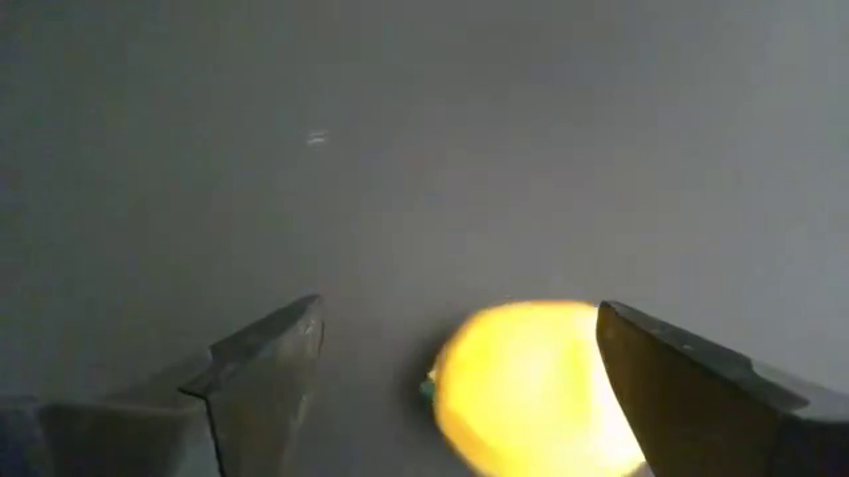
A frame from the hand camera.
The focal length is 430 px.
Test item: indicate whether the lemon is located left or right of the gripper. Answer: Pretty sure it's right.
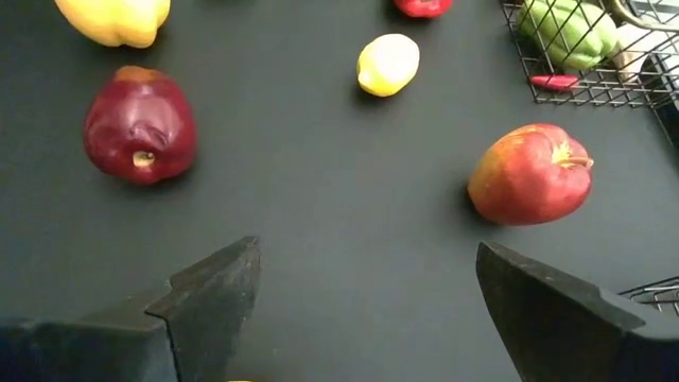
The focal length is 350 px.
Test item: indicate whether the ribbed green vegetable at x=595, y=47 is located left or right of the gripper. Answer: Pretty sure it's right.
